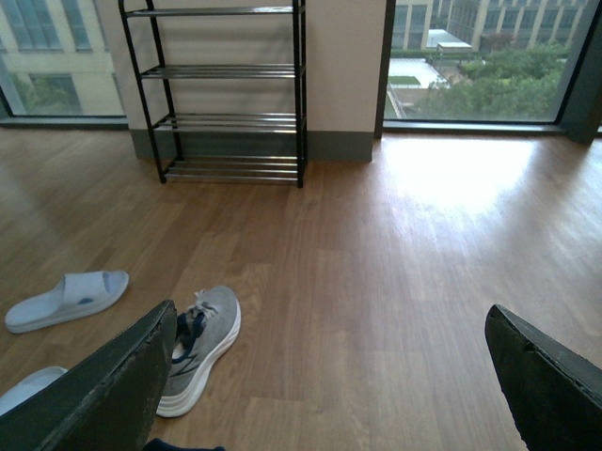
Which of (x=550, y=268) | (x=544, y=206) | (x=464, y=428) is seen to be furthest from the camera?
(x=544, y=206)

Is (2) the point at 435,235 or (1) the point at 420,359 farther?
(2) the point at 435,235

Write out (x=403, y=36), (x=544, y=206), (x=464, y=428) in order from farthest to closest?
(x=403, y=36)
(x=544, y=206)
(x=464, y=428)

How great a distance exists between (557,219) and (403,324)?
2.190ft

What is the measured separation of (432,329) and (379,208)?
0.477 meters

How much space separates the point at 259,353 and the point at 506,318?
0.637m

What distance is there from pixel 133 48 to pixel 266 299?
37.75 inches

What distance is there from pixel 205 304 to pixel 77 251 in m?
0.474

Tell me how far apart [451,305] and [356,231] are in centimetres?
32.6

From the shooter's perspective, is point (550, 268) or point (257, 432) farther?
point (550, 268)

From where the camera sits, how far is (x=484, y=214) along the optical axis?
1.094 meters

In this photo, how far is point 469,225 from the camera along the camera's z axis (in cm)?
104.3

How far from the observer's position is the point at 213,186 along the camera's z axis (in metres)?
1.242

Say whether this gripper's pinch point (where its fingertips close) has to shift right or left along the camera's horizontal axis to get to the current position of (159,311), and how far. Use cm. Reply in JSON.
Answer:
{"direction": "left", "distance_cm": 4.3}

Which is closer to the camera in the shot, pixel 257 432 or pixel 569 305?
pixel 257 432

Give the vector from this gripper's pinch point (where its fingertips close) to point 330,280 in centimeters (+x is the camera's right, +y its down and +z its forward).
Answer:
(5.8, 9.1, 74.3)

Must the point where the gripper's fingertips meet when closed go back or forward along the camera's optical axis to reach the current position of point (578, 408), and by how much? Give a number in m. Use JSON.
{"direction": "back", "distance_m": 0.031}

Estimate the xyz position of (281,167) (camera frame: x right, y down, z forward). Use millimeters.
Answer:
(-71, -228, 1370)

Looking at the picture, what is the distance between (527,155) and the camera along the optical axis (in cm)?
148.0

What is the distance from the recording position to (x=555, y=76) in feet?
5.407

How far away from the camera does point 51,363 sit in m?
0.674

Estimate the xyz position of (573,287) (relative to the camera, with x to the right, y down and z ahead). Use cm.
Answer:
(60.2, 12.9, 82.0)

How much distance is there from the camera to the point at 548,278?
848mm

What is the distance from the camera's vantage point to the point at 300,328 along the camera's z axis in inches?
28.72

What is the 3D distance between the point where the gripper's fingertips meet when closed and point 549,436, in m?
0.053

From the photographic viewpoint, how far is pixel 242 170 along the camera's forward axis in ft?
4.410

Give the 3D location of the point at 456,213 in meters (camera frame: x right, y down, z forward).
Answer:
(0.457, -0.048, 1.099)
